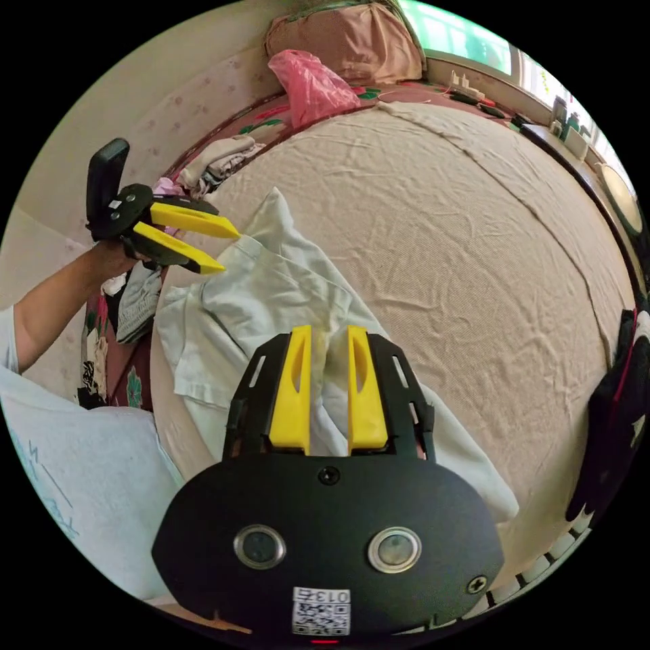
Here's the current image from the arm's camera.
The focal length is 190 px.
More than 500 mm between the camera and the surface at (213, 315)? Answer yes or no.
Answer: no
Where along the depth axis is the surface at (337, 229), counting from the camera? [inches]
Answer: around 8.3 in
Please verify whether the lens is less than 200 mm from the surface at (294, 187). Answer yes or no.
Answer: no
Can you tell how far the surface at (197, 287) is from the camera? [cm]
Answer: around 25.2 cm
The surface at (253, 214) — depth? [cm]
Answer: around 25.3 cm
